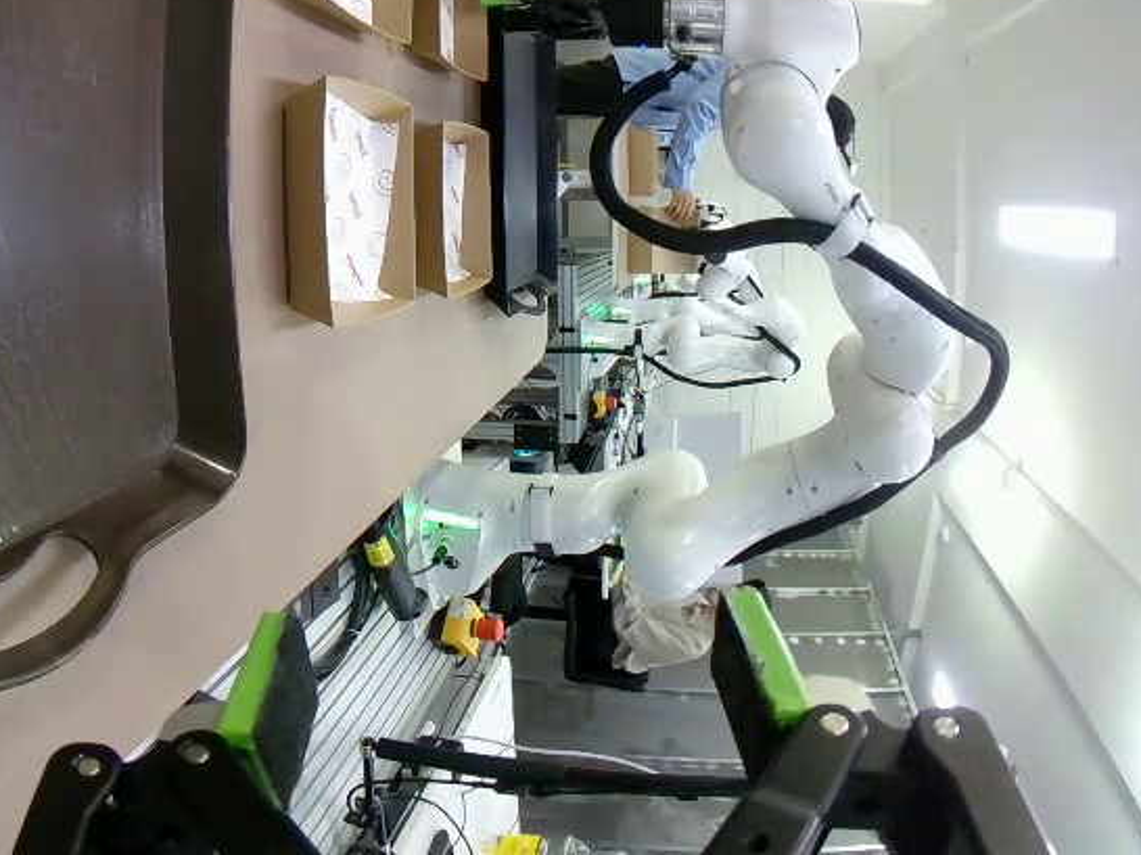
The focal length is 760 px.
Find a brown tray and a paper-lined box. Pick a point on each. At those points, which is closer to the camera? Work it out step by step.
Brown tray: at (61, 358), depth ~ 25.1 cm
Paper-lined box: at (350, 149), depth ~ 48.7 cm
Depths: 25.1 < 48.7
Closer to the camera: brown tray
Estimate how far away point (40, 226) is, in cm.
23.6
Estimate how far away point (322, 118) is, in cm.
40.6
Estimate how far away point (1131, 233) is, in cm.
214.1
